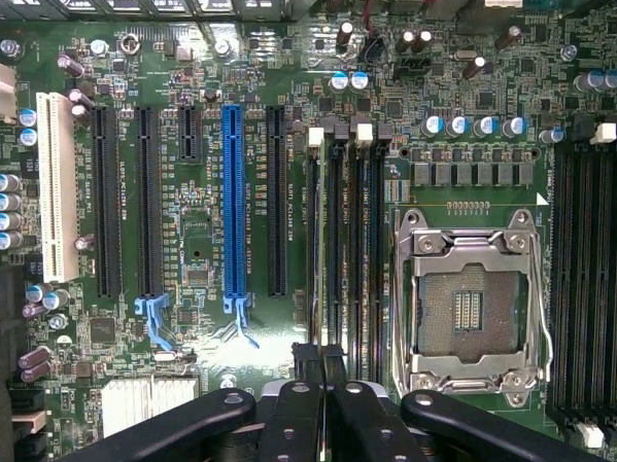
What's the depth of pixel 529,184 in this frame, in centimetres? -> 20 cm
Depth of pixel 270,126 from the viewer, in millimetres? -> 193 mm
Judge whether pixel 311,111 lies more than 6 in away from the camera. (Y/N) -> Y
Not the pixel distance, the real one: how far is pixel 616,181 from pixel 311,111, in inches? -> 6 in
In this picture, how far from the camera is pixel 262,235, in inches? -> 8 in
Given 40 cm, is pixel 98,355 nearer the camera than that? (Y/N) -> Y
